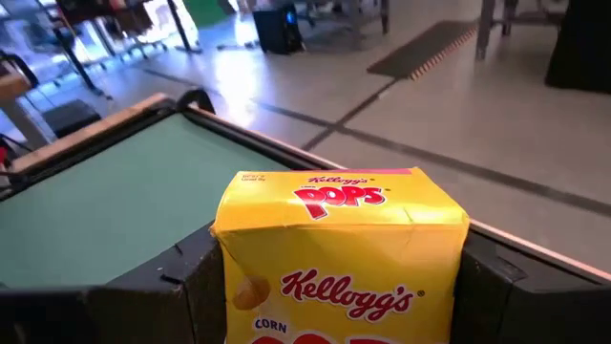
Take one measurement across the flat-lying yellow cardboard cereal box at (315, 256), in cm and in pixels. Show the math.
Physical span: about 5.5 cm
Endpoints: (223, 256), (459, 256)
Apparent span = 459 - 223 = 236 px
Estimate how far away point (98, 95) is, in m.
3.06
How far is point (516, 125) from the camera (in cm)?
167.6
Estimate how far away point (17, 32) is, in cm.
316.6
